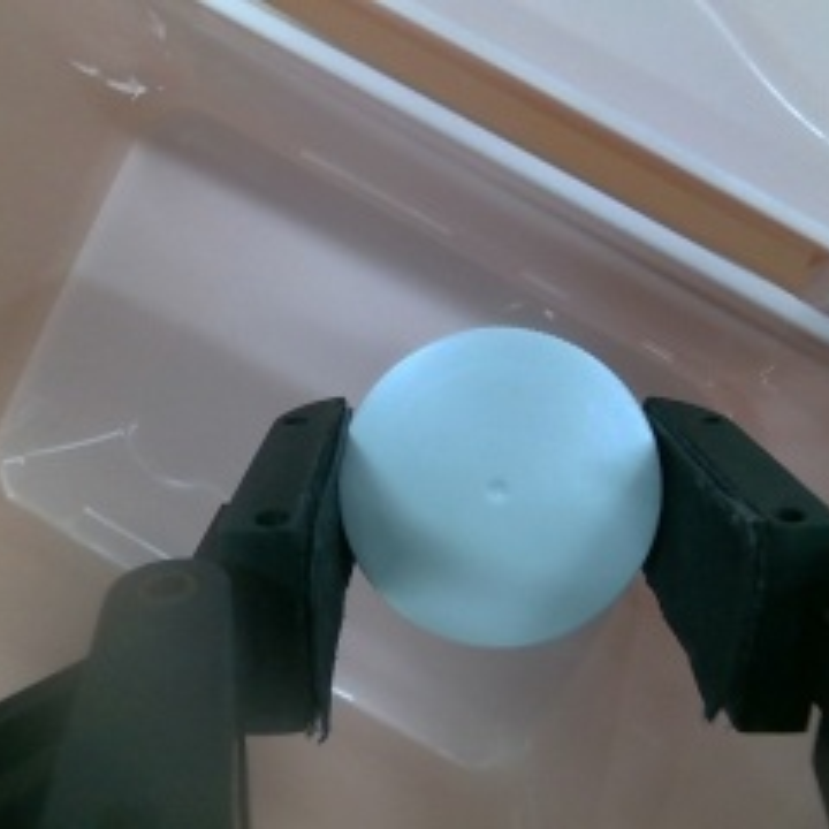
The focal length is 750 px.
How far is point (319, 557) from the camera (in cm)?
7.8
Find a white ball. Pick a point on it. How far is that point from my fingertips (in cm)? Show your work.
Where the fingertips would meet: pixel (486, 457), depth ≈ 11.2 cm
White ball: pixel (502, 478), depth ≈ 8.9 cm
Ahead = object depth - fingertip depth = 8.9 - 11.2 = -2.3 cm
Right of the fingertips ≈ 0.0 cm
Down from the fingertips ≈ 0.1 cm
Total distance = √(ahead² + right² + down²) = √((-2.3)² + 0.0² + 0.1²) = 2.3 cm
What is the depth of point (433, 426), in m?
0.09
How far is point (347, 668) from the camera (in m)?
0.25
